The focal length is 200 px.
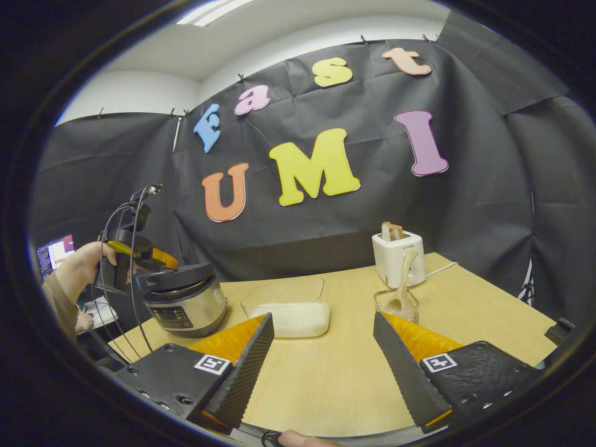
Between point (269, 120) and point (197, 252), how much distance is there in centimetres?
93.0

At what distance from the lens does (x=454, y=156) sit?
0.580m

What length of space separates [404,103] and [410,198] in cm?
47.0

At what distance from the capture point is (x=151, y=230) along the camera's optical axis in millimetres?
1031

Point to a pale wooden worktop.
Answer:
(329, 379)

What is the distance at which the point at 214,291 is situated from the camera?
0.510 metres

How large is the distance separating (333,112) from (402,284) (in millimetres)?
814

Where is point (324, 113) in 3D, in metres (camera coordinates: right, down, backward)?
(0.103, -0.560, -0.792)

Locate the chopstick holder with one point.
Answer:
(398,303)

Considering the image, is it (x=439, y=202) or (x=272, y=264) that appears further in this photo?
(x=272, y=264)

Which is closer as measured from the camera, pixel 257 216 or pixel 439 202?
pixel 439 202

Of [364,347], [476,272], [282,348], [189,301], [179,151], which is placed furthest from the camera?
[179,151]

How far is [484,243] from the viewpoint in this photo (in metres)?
0.553

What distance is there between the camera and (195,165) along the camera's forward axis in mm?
1126

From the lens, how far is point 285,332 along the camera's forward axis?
1.306 feet

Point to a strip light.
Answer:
(213, 11)

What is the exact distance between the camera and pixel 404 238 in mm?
541

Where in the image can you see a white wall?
(130,90)

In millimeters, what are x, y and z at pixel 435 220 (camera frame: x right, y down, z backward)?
(532, -28, -670)

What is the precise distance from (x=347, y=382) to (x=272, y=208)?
80.2cm

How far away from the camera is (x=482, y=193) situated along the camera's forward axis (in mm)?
546
